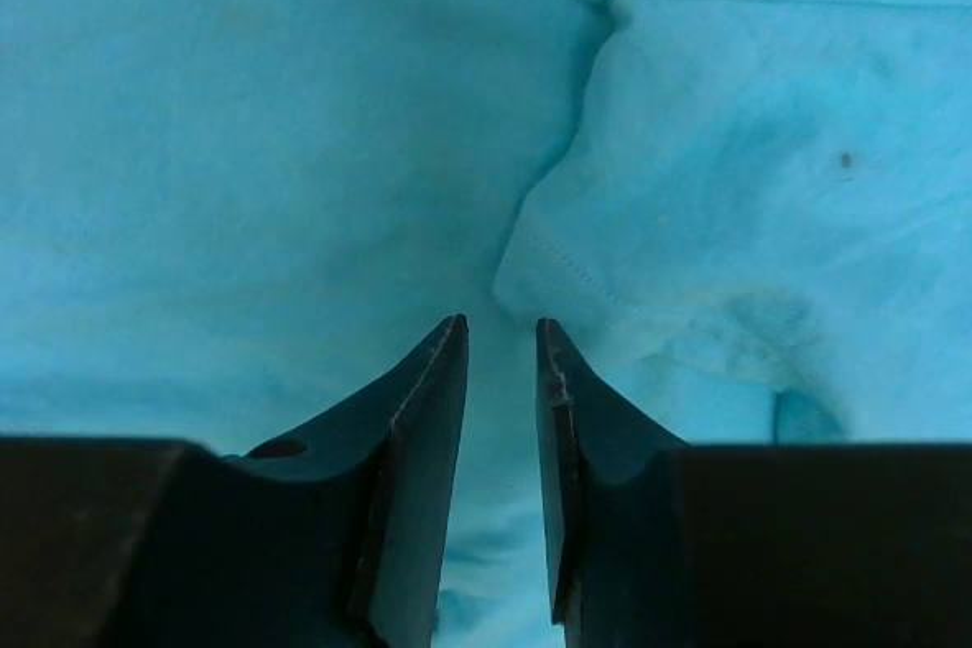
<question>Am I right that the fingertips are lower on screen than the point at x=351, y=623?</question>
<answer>no</answer>
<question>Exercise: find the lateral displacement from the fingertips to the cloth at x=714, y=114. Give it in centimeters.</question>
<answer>right 4.6</answer>
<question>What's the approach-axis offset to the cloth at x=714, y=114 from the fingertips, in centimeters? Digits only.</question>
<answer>2.9</answer>
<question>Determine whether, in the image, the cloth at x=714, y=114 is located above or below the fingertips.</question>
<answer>above</answer>
